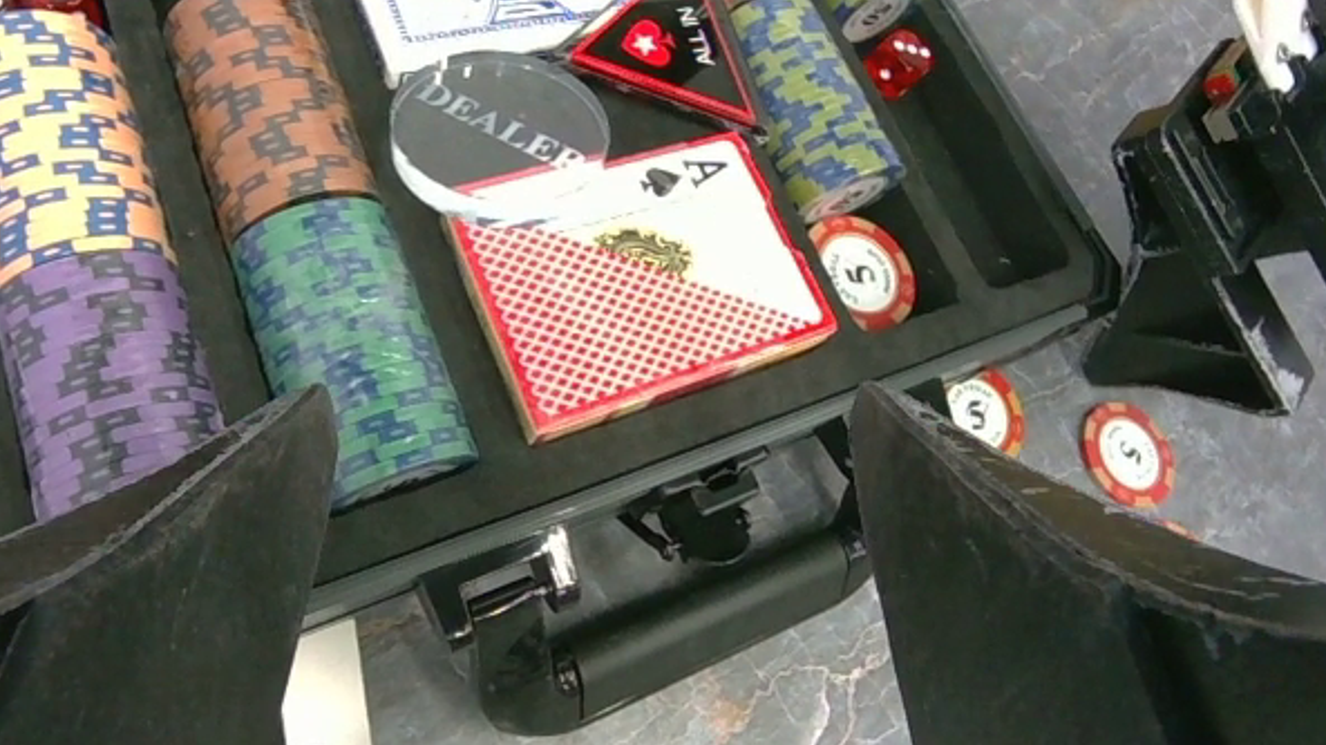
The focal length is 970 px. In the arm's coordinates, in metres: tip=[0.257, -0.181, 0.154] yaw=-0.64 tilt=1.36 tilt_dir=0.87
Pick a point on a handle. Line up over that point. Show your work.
Handle: pixel (694, 614)
Where the gripper would land: (492, 532)
Error right in the picture ≈ 0.063 m
Error up in the picture ≈ -0.011 m
Picture right, in the arm's axes = (cos(yaw), sin(yaw)) = (cos(-0.64), sin(-0.64)) = (0.802, -0.597)
Picture up, in the arm's axes = (-sin(yaw), cos(yaw)) = (0.597, 0.802)
Move = error right · picture right + error up · picture up = 0.063 · (0.802, -0.597) + (-0.011) · (0.597, 0.802) = (0.044, -0.046) m
Target = tip + move = (0.257, -0.181) + (0.044, -0.046) = (0.301, -0.227) m
Distance to move = √(0.044² + (-0.046)²) = 0.064 m
Already lined up (within 0.02 m)? 0.064 ≥ 0.02, so no
